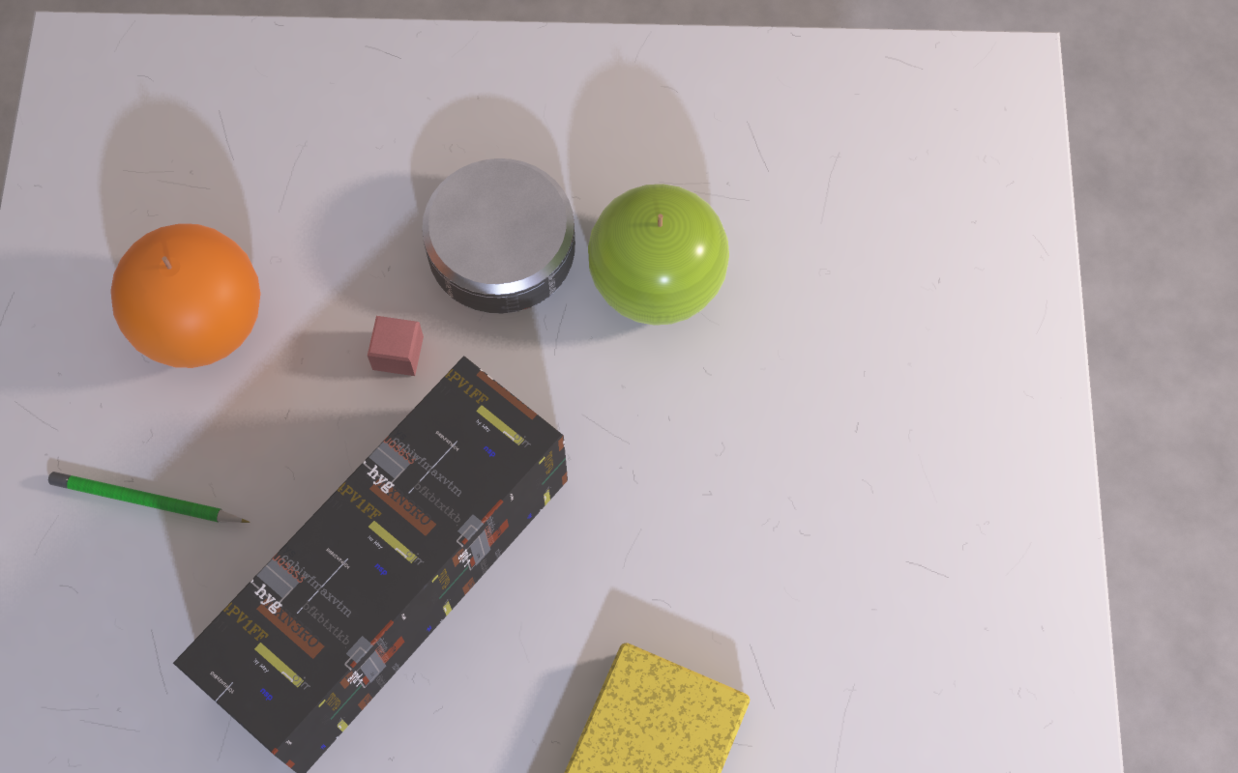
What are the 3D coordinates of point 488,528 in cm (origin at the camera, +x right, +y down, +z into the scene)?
(-6.5, 7.1, 82.3)

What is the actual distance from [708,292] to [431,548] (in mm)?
209

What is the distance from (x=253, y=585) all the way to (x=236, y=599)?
0.01m

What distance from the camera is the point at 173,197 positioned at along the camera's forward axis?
95.8 centimetres

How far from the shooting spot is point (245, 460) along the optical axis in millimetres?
899

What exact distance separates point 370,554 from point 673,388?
0.674 ft

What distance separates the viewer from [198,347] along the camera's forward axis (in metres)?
0.87

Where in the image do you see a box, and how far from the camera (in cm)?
(378,566), 80.0 cm

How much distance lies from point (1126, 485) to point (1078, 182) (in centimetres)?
35.0

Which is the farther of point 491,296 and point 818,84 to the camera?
point 818,84

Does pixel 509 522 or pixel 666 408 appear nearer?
pixel 509 522

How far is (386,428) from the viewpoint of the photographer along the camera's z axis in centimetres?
90.6

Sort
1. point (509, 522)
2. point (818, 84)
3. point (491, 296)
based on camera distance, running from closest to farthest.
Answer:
point (509, 522), point (491, 296), point (818, 84)

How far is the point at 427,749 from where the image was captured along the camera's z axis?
842 mm

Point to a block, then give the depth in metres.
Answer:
(396, 345), 0.898 metres

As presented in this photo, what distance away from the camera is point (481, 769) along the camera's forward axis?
0.84m

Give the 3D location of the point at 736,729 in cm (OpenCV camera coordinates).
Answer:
(5.9, 17.2, 82.3)

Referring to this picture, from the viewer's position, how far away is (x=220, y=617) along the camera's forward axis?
2.595 ft

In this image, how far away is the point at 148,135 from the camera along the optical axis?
0.97 metres
